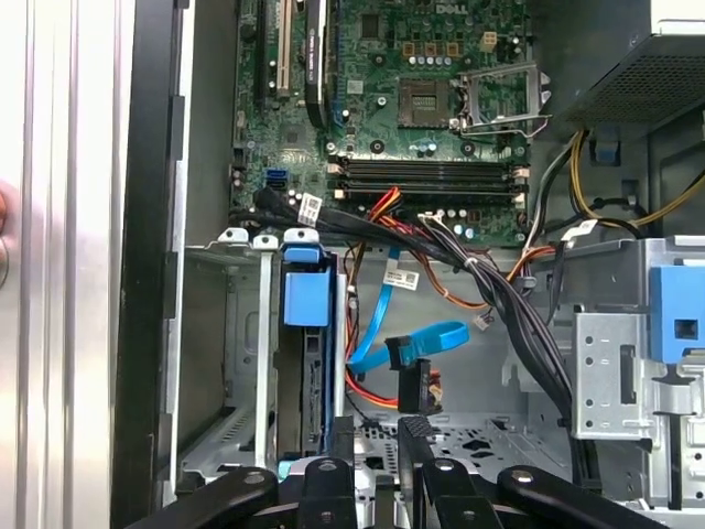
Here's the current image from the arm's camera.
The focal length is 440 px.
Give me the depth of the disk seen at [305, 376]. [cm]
22.1 cm

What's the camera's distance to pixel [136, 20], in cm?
20.8 cm

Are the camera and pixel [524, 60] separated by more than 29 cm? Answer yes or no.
yes

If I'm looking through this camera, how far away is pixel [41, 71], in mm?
387 mm

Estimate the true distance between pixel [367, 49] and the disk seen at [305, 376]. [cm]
28.5 cm

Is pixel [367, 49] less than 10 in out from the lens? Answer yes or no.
no

